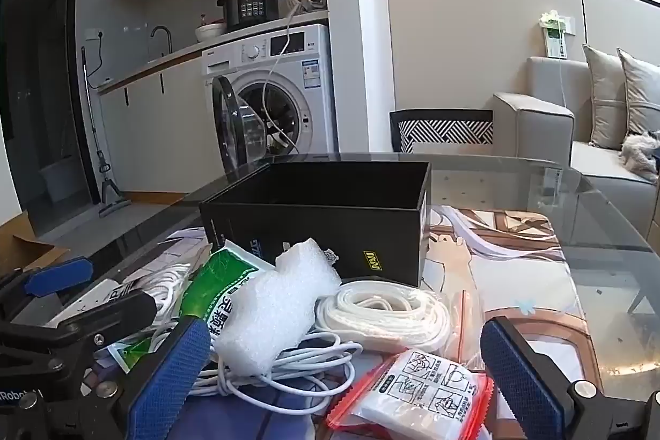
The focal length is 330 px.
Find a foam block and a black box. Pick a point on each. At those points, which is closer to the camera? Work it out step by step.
Foam block: pixel (271, 315), depth ~ 16.1 cm
Black box: pixel (364, 211), depth ~ 21.1 cm
Depths: 16.1 < 21.1
Answer: foam block
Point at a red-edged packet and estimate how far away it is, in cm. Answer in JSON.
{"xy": [424, 402], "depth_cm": 13.0}
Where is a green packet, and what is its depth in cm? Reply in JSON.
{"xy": [229, 266], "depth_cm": 21.6}
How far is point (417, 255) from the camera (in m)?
0.213
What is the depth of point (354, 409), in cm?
13.2
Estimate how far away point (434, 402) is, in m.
0.129
